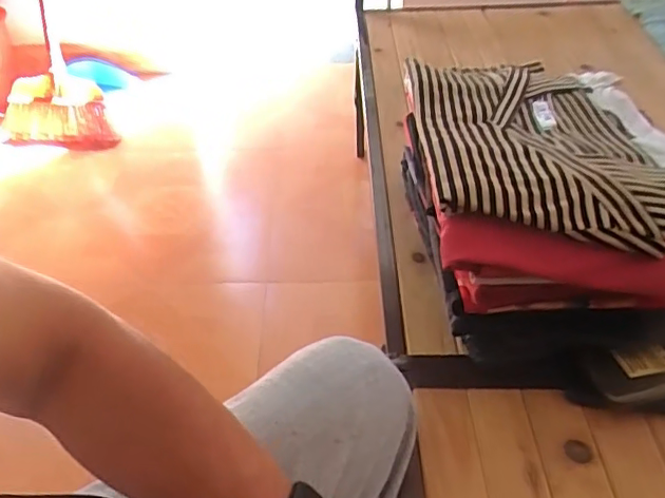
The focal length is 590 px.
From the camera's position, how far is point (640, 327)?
0.54m

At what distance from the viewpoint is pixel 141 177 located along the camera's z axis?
5.075 ft

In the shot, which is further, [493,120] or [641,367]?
[493,120]

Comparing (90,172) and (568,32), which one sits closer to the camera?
(568,32)

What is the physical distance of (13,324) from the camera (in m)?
0.33

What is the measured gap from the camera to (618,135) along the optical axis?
1.974 ft

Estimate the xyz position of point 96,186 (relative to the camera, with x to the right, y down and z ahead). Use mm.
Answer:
(-631, -168, 1559)

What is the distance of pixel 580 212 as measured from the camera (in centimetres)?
48.0

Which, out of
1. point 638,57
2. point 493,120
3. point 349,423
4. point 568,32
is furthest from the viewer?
point 568,32

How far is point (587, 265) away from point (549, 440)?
0.512 ft

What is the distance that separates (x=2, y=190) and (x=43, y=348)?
1304 millimetres

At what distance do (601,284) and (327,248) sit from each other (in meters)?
0.89

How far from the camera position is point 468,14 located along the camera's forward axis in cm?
130.1

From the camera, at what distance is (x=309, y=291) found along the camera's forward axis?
1.20m

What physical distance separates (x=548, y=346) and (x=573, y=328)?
28 millimetres

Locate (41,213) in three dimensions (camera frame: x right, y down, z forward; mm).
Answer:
(-699, -85, 1399)

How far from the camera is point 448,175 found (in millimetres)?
510

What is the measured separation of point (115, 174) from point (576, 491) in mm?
1385

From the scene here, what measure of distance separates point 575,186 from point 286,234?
921mm

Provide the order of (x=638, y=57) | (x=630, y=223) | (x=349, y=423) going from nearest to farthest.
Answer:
(x=349, y=423), (x=630, y=223), (x=638, y=57)

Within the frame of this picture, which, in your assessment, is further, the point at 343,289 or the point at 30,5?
the point at 30,5

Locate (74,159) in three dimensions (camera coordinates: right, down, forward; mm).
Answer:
(-695, -240, 1567)

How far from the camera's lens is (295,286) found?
120.7 centimetres
